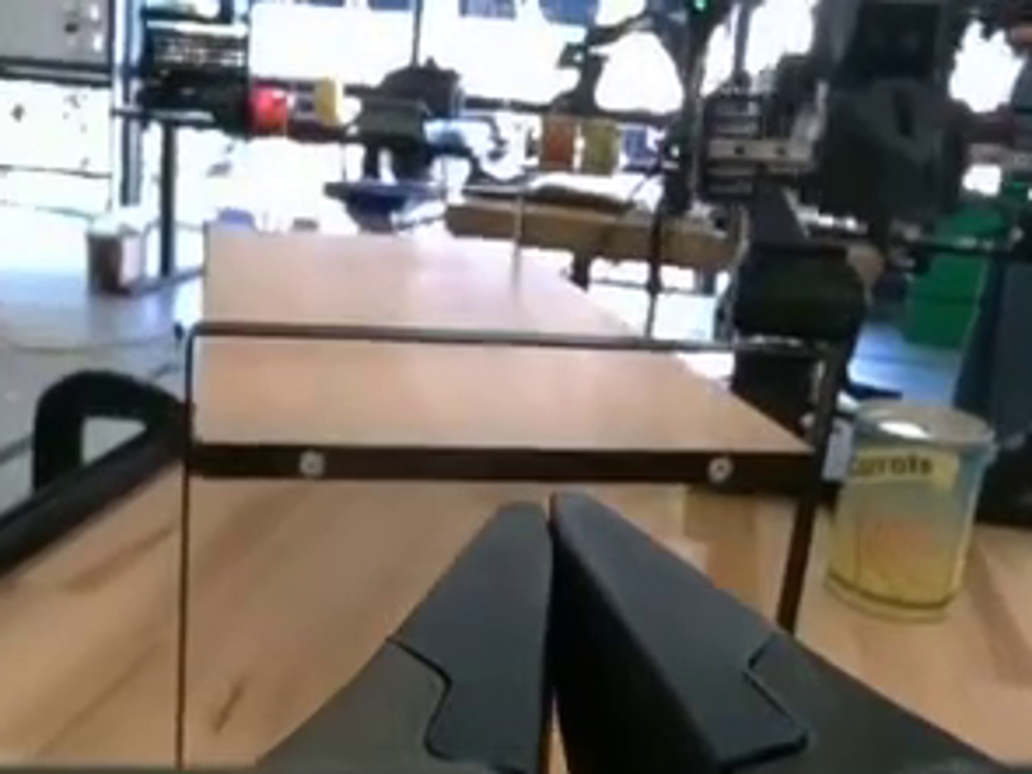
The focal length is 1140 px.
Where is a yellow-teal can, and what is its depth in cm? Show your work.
Pixel: (904, 516)
Endpoints: (883, 615), (931, 407)
Size in the image = √((931 − 883)² + (615 − 407)²) = 213 px
Real size ≈ 11.2 cm
Distance = focal length × real size ÷ size in the image = 1140 × 11.2 ÷ 213 = 59.9 cm
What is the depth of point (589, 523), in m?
0.099
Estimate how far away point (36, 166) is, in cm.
447.8
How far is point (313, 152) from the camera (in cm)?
377.0
